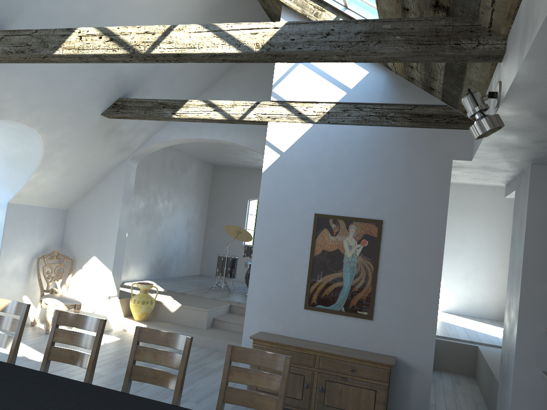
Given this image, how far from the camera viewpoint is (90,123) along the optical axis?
6250 millimetres

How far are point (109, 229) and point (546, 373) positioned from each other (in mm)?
6109

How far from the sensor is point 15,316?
6.98 m

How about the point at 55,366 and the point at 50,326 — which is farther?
the point at 50,326

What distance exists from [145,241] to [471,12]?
833cm

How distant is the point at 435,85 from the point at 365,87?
820 millimetres

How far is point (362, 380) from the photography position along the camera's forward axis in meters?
4.58

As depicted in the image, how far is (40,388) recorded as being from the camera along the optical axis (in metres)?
2.78

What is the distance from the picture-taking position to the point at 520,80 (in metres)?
2.53

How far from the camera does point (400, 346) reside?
4814 millimetres

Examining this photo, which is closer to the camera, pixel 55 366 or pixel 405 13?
pixel 405 13

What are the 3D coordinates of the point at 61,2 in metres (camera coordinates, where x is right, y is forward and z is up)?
(-2.01, 4.51, 1.92)

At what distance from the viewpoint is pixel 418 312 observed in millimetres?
4794

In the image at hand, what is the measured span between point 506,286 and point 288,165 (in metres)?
7.35

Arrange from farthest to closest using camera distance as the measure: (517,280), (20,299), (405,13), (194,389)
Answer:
(20,299), (194,389), (517,280), (405,13)

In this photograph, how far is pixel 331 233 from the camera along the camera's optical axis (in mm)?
5132

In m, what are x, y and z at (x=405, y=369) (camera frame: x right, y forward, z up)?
(1.33, 4.78, -1.66)

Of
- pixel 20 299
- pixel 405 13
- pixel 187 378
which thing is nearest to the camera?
pixel 405 13

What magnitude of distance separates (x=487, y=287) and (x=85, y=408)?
32.1 feet

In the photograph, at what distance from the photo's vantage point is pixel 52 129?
19.4 feet

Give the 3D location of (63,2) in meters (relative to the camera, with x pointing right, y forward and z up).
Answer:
(-2.00, 4.51, 1.93)

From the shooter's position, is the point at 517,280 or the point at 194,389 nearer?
the point at 517,280

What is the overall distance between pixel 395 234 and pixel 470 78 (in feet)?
5.71
